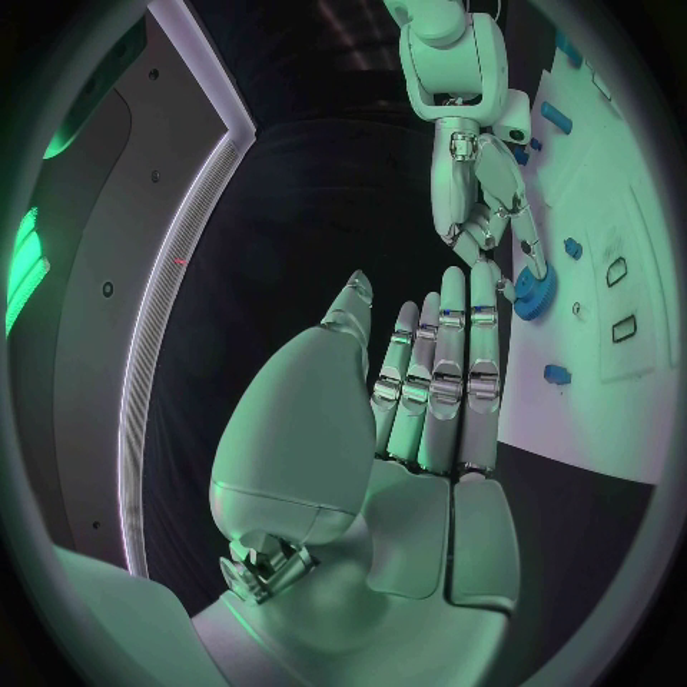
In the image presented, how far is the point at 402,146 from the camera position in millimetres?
676

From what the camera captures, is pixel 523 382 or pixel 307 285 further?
pixel 307 285

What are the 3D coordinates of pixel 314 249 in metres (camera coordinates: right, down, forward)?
(-0.122, -0.276, 0.674)

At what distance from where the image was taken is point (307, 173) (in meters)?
0.79

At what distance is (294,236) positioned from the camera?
714mm

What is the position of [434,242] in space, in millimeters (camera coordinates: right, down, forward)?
(276, -261, 558)

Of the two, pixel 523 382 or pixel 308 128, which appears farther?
pixel 308 128

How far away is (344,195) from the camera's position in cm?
69.6

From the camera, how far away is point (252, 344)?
65.9 centimetres

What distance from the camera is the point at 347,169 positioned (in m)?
0.73

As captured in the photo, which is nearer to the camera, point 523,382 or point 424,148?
point 523,382

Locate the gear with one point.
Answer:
(531, 292)

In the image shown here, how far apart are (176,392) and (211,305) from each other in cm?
40.1

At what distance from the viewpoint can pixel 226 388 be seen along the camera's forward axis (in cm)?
65.3

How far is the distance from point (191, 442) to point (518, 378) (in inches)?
41.97

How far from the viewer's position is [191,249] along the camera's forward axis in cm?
94.0

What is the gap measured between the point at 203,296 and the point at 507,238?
1140 millimetres

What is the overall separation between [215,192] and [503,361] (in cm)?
160.7
